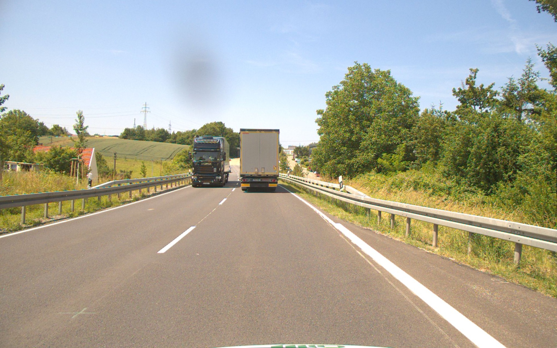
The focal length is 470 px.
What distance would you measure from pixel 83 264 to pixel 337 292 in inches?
170

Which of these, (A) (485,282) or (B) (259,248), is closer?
(A) (485,282)

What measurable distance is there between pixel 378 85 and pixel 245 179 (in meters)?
21.1

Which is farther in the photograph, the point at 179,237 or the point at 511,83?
the point at 511,83

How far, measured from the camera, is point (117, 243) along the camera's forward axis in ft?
32.8

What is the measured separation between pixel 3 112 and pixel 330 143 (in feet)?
106

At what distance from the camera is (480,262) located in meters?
8.46

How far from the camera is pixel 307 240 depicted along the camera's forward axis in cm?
1049

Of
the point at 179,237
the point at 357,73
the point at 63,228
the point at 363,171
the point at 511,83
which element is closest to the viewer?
the point at 179,237

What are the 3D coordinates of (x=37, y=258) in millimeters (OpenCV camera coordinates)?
(-4308, 1460, 8219)

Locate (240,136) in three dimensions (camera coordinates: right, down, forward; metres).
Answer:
(-2.67, -2.08, 29.36)

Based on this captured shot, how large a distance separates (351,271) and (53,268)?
15.6 feet

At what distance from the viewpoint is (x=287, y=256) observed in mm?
8614

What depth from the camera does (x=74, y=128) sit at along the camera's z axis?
29.1 m

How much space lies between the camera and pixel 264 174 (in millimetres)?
29848

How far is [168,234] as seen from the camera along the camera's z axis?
1137cm

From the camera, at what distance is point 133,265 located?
767cm

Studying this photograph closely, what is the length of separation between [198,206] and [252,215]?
4754 mm

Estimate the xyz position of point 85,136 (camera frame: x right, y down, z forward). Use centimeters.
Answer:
(-1235, -207, 2928)

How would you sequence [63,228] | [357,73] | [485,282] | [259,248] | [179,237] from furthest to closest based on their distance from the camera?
[357,73], [63,228], [179,237], [259,248], [485,282]

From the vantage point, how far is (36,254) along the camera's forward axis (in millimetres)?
8708

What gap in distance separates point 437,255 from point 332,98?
4029cm

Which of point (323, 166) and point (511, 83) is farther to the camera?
point (323, 166)
